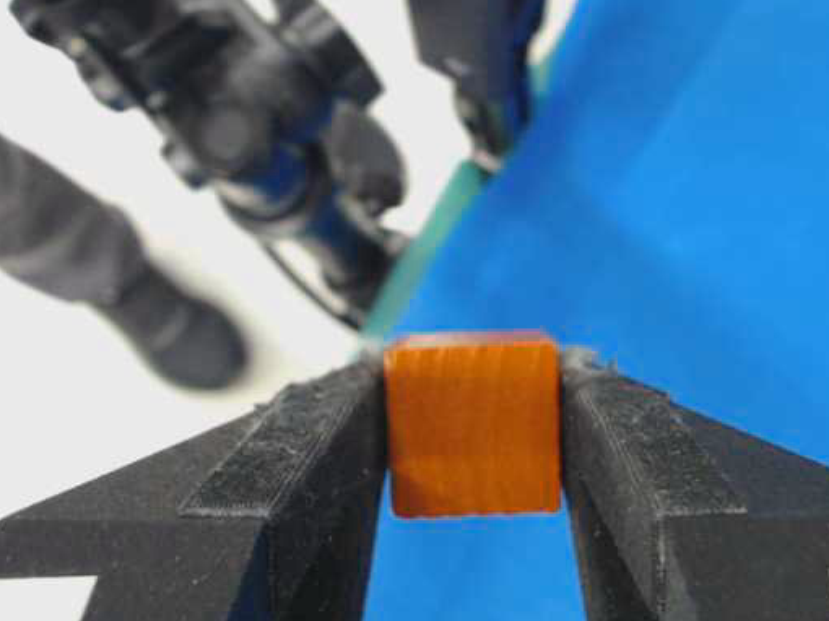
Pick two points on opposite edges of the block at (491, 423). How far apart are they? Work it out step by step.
Real size ≈ 2.5 cm
Endpoints: (387, 427), (559, 422)
Size in pixels = √((559 - 387)² + (427 - 422)²) = 172 px
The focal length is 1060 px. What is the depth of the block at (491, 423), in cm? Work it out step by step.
Depth = focal length · real size / size in pixels = 1060 · 2.5 / 172 = 15.4 cm
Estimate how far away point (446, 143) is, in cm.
122.5
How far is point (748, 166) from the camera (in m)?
0.43
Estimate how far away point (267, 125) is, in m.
0.28
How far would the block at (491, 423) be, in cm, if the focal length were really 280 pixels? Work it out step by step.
Depth = focal length · real size / size in pixels = 280 · 2.5 / 172 = 4.1 cm
